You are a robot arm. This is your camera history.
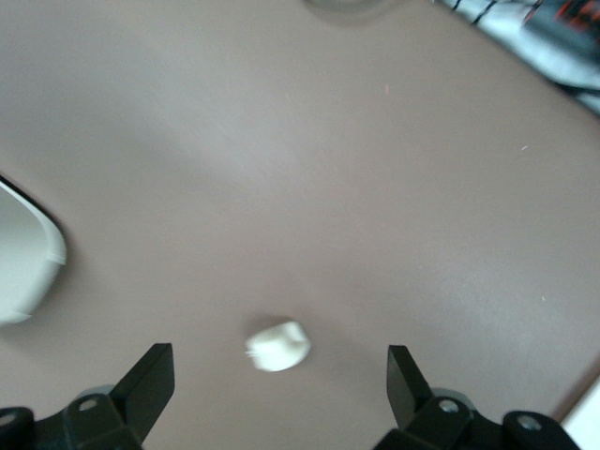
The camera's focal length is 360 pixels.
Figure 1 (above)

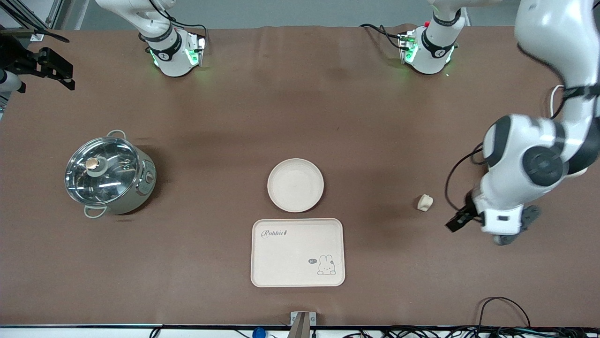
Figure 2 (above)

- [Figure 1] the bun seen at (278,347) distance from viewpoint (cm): 38.8
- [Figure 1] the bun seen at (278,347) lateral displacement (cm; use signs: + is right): -1.6
